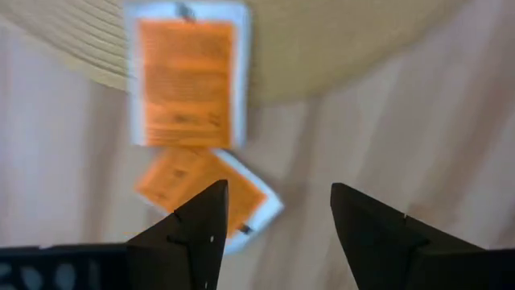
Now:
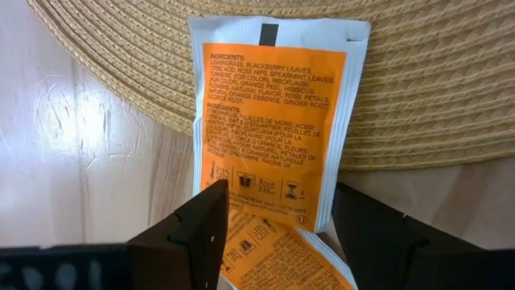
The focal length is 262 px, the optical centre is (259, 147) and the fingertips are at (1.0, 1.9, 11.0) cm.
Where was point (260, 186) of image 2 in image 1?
[189, 121]
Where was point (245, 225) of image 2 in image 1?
[178, 157]
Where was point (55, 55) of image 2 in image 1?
out of view
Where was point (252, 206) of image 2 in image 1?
[183, 138]
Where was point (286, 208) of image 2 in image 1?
[209, 134]
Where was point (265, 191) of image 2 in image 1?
[192, 124]
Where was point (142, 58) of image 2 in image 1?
[75, 25]
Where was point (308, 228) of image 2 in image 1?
[225, 146]
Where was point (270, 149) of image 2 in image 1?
[195, 93]
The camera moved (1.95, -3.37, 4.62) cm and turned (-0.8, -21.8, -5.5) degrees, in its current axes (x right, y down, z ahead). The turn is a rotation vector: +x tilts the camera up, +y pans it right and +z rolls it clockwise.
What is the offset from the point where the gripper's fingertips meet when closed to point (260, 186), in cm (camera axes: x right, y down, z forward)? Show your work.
In image 1: (189, 121)
Lens distortion: small
Corrected for the turn = (189, 121) rotated by (0.8, 21.8, 5.5) degrees = (293, 116)
Parallax in y = 116 - 186 = -70 px
Pixels from centre = 116 - 147 = -31 px
Depth = (focal length * move down - pixels from centre * move ahead) / parallax = (262 * (-3.37) - (-31) * 4.62) / (-70) = (-882.94 - (-143.22)) / (-70) = -739.72 / (-70) = 10.6 cm
Right of the camera = (x - centre x) * depth / focal length = (260 - 259) * 10.6 / 262 = 0.0 cm
Down from the camera = (y - centre y) * depth / focal length = (186 - 147) * 10.6 / 262 = 1.6 cm
From the fingertips = (right, down, depth) - fingertips = (0.0, 1.6, 10.6) - (1.0, 1.9, 11.0) = (-1.0, -0.3, -0.4) cm
Between the fingers? yes
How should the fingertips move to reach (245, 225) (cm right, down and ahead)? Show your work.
In image 1: (178, 157)
Lens distortion: small
Corrected for the turn = (178, 157) rotated by (0.8, 21.8, 5.5) degrees = (280, 150)
Parallax in y = 150 - 225 = -75 px
Pixels from centre = 150 - 147 = 3 px
Depth = (focal length * move down - pixels from centre * move ahead) / parallax = (262 * (-3.37) - 3 * 4.62) / (-75) = (-882.94 - 13.86) / (-75) = -896.8 / (-75) = 12.0 cm
Right of the camera = (x - centre x) * depth / focal length = (245 - 259) * 12.0 / 262 = -0.6 cm
Down from the camera = (y - centre y) * depth / focal length = (225 - 147) * 12.0 / 262 = 3.6 cm
From the fingertips = (right, down, depth) - fingertips = (-0.6, 3.6, 12.0) - (1.0, 1.9, 11.0) = (-1.6, 1.7, 1.0) cm
Between the fingers? no
